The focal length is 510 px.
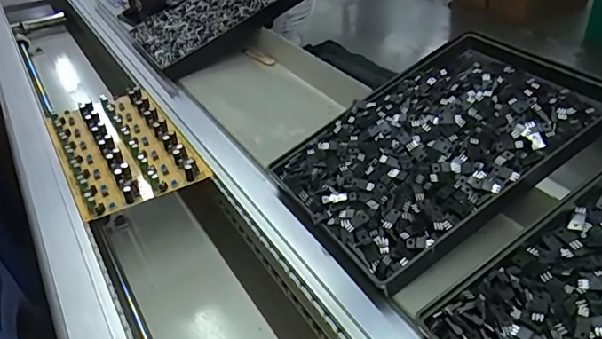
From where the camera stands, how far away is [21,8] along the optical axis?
1.45m

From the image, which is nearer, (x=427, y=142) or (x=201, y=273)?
(x=427, y=142)

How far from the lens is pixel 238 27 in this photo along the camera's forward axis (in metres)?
0.78

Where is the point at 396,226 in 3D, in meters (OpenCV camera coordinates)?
(0.081, 0.049, 0.438)

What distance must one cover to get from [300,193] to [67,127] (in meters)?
0.38

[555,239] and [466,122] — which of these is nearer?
[555,239]

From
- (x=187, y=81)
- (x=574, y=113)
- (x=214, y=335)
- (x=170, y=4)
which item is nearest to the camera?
(x=574, y=113)

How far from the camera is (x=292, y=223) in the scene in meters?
0.51

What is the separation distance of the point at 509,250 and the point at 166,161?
0.39 m

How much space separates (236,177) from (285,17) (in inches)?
21.12

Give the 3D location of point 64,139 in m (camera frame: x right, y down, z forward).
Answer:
(-0.310, -0.039, 0.656)

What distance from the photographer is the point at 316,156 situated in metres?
0.53

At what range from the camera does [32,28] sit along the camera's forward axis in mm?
1291

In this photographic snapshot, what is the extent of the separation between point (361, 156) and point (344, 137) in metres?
0.04

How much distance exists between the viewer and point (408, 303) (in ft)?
1.39

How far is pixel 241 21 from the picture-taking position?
2.596 feet

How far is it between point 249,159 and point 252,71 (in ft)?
0.77

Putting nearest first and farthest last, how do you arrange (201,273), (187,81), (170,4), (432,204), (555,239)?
1. (555,239)
2. (432,204)
3. (201,273)
4. (187,81)
5. (170,4)

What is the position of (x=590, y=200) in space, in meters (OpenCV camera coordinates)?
(0.230, 0.024, 0.416)

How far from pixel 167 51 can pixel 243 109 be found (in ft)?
0.65

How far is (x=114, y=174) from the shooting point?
588 millimetres

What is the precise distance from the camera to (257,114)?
0.67m

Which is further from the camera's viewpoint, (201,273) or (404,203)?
(201,273)
